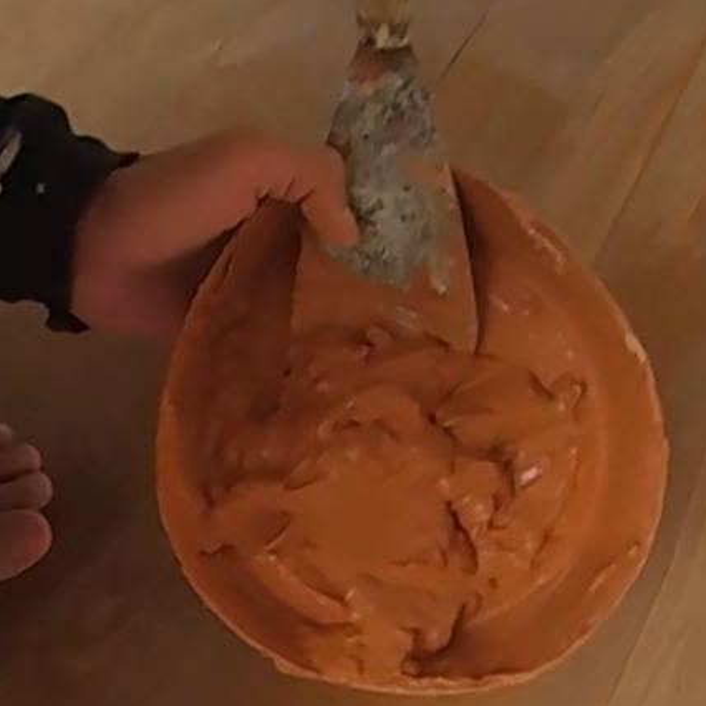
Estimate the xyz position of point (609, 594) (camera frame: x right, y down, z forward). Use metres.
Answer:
(0.086, 0.082, 0.343)

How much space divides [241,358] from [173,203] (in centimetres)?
7.8

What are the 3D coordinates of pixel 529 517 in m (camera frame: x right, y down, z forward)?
(0.067, 0.063, 0.382)

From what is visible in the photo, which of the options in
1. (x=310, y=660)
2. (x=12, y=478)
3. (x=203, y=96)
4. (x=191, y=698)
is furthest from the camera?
(x=203, y=96)

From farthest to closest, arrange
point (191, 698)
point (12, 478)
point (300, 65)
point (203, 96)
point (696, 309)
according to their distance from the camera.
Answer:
point (300, 65) > point (203, 96) > point (696, 309) > point (12, 478) > point (191, 698)

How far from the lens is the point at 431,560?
0.370 meters

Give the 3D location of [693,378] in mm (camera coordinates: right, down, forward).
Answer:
(183, 14, 550)

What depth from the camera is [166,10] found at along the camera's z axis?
2.330 ft

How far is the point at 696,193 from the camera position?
632 millimetres

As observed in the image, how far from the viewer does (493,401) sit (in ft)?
1.283

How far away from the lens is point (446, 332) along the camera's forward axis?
0.389m

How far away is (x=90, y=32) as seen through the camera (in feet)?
2.267

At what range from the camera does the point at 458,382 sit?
0.394 metres

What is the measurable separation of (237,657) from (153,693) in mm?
41

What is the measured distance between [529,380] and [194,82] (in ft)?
1.264

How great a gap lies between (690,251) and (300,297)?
0.317 meters

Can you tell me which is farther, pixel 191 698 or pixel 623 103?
pixel 623 103

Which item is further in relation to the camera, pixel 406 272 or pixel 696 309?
pixel 696 309

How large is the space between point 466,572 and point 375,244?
12.9 cm

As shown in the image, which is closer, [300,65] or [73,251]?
[73,251]

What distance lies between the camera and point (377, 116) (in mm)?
362

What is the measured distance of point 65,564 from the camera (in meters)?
0.484

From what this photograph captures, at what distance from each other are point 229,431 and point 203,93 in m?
0.363
